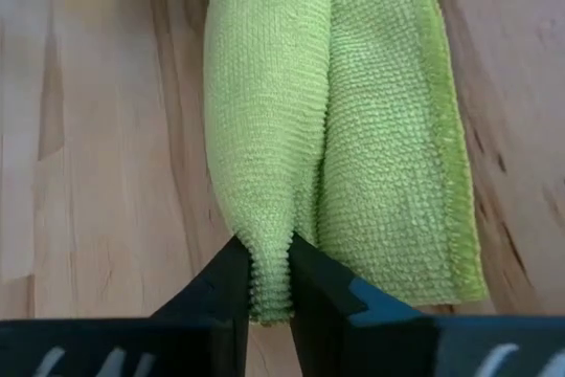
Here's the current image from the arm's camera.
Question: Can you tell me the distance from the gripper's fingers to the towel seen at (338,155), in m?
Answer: 0.036

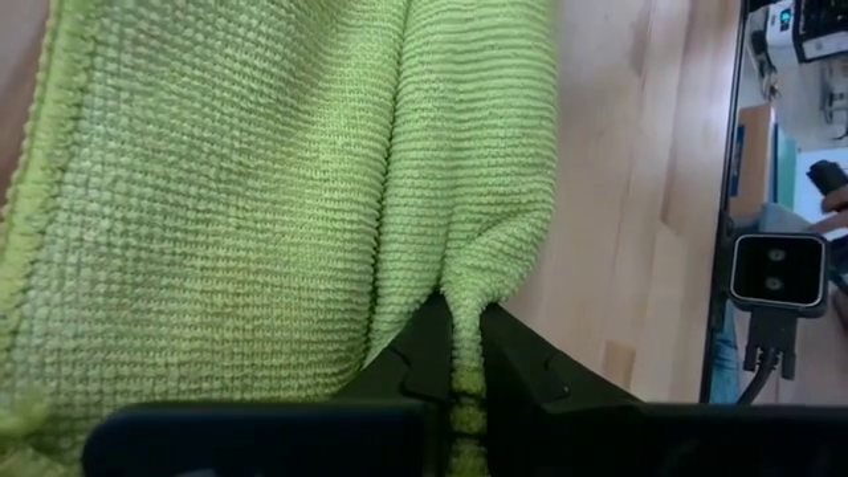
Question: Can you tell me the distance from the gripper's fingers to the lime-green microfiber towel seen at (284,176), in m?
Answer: 0.055

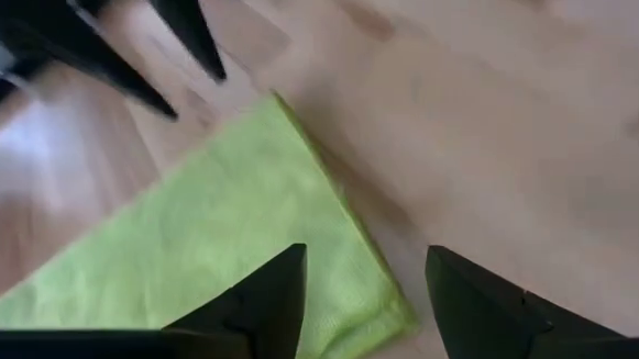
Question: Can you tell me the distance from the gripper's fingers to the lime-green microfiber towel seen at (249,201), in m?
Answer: 0.105

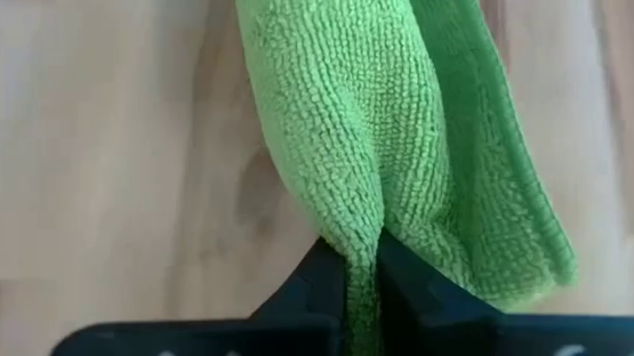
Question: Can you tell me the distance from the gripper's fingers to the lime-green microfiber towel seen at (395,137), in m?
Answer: 0.033

